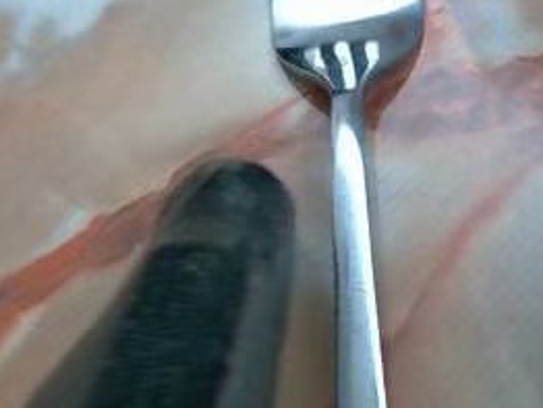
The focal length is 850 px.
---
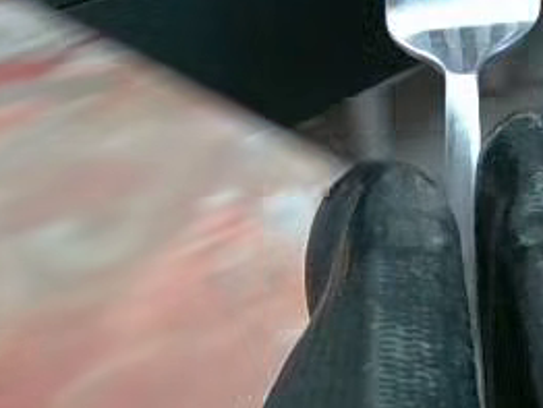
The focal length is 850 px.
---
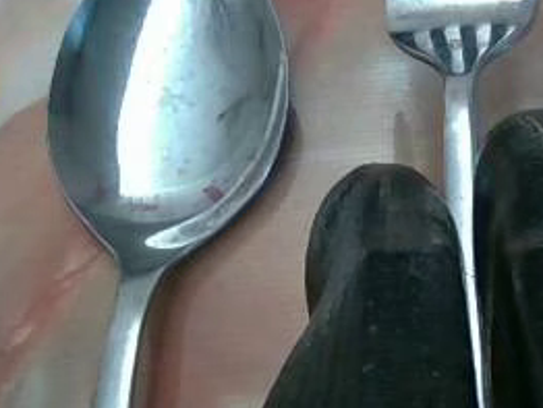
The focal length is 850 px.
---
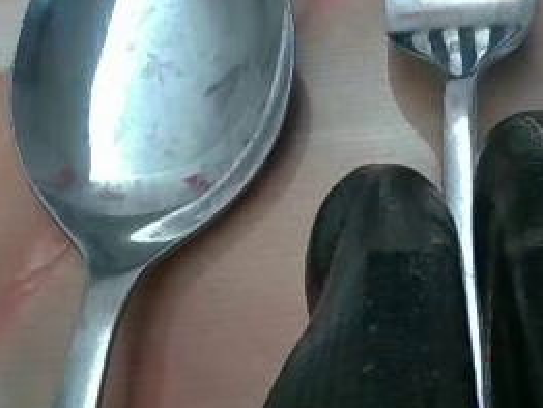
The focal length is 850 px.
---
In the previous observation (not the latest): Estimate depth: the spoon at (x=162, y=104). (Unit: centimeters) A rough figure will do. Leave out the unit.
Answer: 13
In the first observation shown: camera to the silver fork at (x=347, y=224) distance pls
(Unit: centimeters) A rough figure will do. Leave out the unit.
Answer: 11
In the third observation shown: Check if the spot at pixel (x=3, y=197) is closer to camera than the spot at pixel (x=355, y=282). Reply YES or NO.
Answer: NO
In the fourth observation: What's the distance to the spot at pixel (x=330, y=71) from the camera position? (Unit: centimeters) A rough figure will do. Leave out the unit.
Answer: 13
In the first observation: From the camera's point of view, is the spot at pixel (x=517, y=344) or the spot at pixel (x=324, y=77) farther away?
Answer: spot at pixel (x=324, y=77)
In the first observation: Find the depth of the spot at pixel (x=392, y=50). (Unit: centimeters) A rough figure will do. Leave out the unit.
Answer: 12
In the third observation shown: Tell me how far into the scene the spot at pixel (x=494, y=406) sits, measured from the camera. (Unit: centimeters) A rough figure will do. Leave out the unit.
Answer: 7
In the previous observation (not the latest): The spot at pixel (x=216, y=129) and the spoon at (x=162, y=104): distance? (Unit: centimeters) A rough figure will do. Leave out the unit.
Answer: 1
